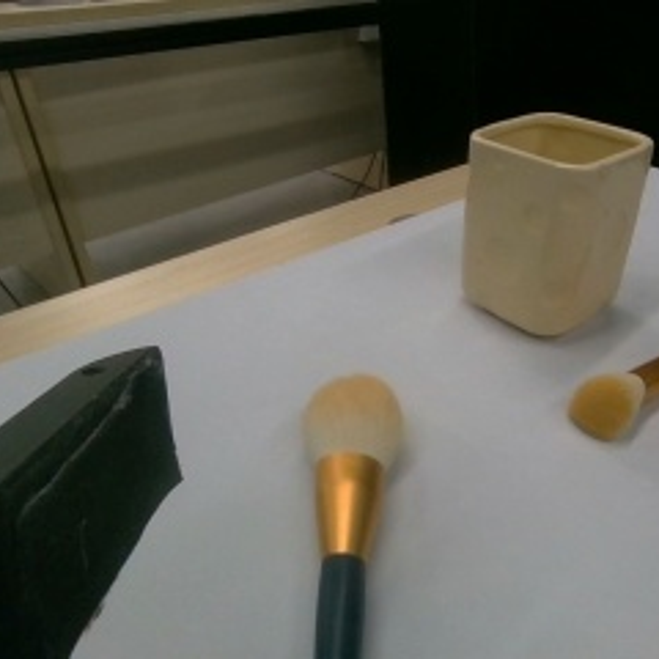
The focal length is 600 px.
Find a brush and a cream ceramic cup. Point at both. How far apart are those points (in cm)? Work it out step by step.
Brush: at (610, 396), depth ~ 28.5 cm
Cream ceramic cup: at (558, 166), depth ~ 29.6 cm
Offset in the image plane ~ 11.6 cm
Depth offset = 29.6 - 28.5 = 1.1 cm
Straight-line distance = sqrt(offset in the image plane**2 + depth offset**2) = sqrt(11.6**2 + 1.1**2) = 11.7 cm
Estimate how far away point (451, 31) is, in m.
1.153
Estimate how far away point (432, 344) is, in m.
0.355
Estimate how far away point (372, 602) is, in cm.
22.2
